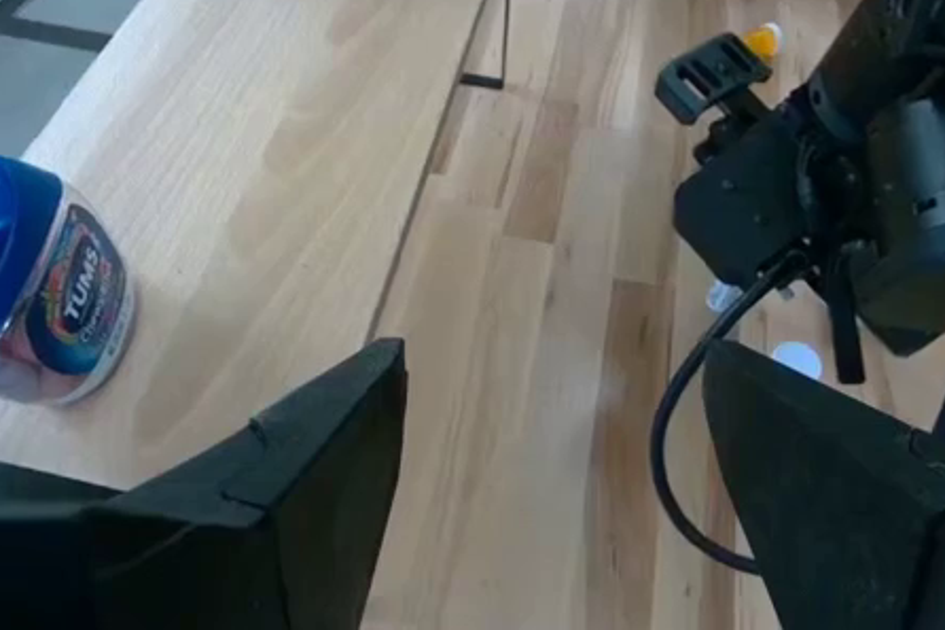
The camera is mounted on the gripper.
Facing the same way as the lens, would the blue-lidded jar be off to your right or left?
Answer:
left
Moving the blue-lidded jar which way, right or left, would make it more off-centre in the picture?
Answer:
left
